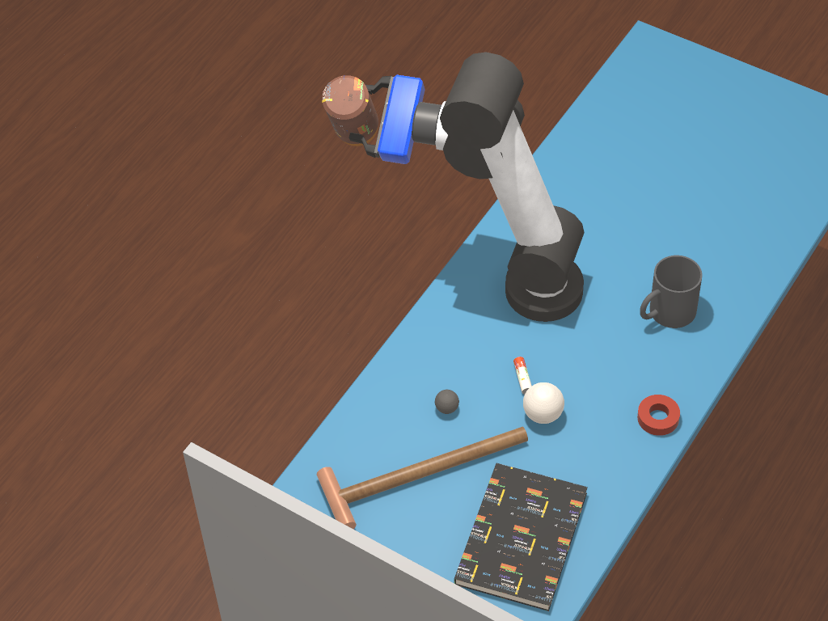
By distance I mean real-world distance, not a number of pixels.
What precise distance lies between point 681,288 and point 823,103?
1.767ft

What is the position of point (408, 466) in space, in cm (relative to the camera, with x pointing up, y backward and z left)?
(-24.7, -290.3, 0.8)

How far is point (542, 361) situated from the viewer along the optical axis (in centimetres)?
304.6

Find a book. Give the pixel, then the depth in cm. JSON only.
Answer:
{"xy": [521, 536], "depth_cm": 282.2}

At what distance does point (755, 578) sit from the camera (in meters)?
3.71

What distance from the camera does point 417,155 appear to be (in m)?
4.44

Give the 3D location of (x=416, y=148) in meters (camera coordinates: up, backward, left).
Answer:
(0.395, -4.454, -0.007)

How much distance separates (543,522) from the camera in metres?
2.84

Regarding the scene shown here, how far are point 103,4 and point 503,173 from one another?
2.23 metres

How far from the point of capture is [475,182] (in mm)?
4381

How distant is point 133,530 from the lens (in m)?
3.81

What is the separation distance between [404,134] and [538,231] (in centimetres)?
27.4

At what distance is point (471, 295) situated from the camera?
123.47 inches

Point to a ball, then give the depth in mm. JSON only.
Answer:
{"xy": [446, 401], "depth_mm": 2958}

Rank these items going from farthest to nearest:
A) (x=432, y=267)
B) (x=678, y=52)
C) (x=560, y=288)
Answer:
(x=432, y=267) > (x=678, y=52) > (x=560, y=288)

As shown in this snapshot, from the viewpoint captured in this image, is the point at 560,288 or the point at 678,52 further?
the point at 678,52

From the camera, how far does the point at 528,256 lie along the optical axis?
117.55 inches

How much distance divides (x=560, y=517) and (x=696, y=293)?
464 mm

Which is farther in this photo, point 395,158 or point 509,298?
point 509,298
